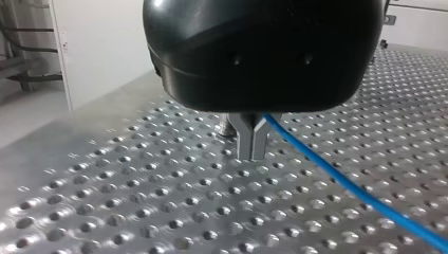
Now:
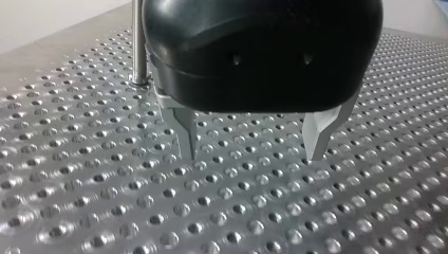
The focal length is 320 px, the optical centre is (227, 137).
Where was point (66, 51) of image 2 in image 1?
[151, 97]
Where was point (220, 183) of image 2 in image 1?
out of view
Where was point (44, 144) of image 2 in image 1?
[134, 214]
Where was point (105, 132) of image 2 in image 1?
[196, 199]
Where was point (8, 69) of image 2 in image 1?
[98, 118]
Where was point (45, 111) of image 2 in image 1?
[134, 170]
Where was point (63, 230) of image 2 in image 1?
out of view
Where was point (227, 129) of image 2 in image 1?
[334, 198]
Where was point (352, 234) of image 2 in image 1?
out of view
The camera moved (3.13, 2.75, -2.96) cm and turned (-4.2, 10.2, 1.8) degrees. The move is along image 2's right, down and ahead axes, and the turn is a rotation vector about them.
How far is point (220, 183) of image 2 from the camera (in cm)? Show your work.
In image 1: out of view, so can't triangulate
Depth by eye ≈ 19.2 cm
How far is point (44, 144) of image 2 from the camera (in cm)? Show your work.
In image 1: (134, 214)
Lens distortion: small
Without the rotation = (134, 214) rotated by (4.2, -10.2, -1.8) degrees = (73, 198)
Parallax in y = 198 − 144 = 54 px
Pixels from centre = 198 − 137 = 61 px
Depth = (focal length × move down − pixels from centre × move ahead) ÷ parallax = (320 × 2.75 − 61 × (-2.96)) ÷ 54 = (880 − (-180.56)) ÷ 54 = 1060.56 ÷ 54 = 19.6 cm
